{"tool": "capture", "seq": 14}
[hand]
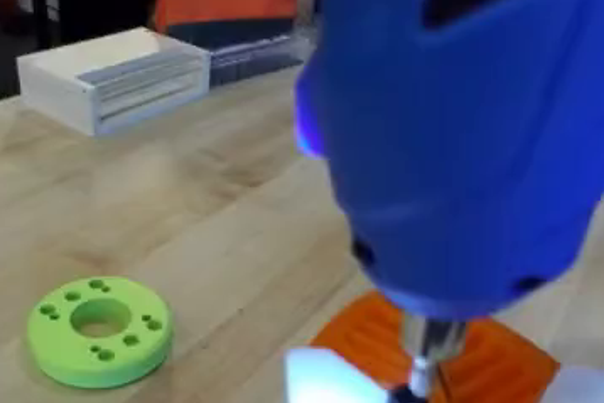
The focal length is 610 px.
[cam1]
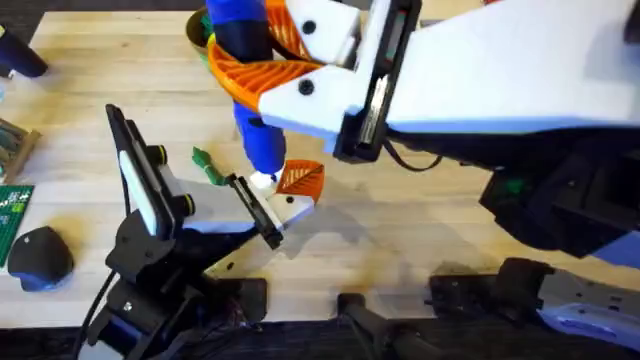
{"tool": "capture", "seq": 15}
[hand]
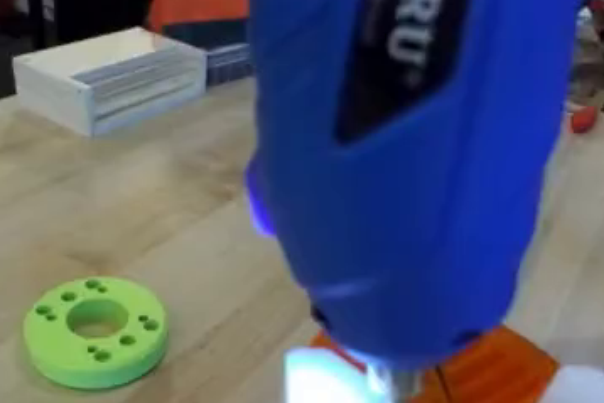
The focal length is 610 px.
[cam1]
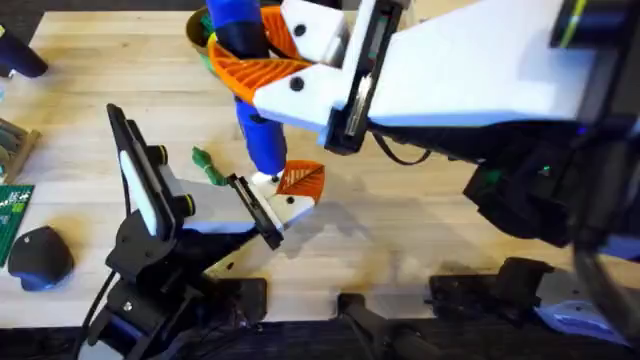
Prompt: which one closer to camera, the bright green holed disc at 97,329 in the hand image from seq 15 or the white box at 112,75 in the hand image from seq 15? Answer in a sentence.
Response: In the depth comparison of the bright green holed disc at 97,329 in the hand image from seq 15 and the white box at 112,75 in the hand image from seq 15, the closer one is the bright green holed disc.

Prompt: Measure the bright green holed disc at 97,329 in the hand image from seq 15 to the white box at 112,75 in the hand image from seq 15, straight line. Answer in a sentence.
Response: Taking depth into account, the bright green holed disc at 97,329 in the hand image from seq 15 and the white box at 112,75 in the hand image from seq 15 are 34.6 cm apart.

